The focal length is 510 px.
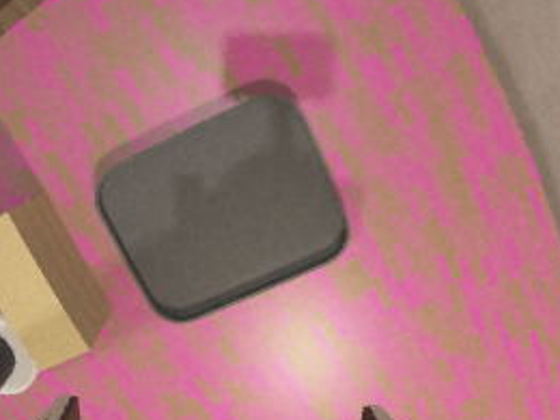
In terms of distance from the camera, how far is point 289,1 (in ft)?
1.177

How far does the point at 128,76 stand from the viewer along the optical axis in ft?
1.192

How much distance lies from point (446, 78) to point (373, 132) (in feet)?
0.246

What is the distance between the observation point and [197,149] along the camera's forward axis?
0.377 meters

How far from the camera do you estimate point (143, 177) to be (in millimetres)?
379

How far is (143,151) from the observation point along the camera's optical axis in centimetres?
36.4

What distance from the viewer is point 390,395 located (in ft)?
1.458

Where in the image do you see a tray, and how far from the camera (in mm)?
[225, 210], 390 mm

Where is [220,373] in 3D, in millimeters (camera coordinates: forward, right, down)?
(427, -51, 144)

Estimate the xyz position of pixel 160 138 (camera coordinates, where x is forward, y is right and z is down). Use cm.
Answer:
(37.7, -9.1, -5.5)

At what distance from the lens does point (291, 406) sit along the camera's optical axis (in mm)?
440

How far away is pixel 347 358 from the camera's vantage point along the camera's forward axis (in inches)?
16.99

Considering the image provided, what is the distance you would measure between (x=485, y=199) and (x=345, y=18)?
0.187 m

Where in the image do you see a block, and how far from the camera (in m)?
(39,281), 0.321 m
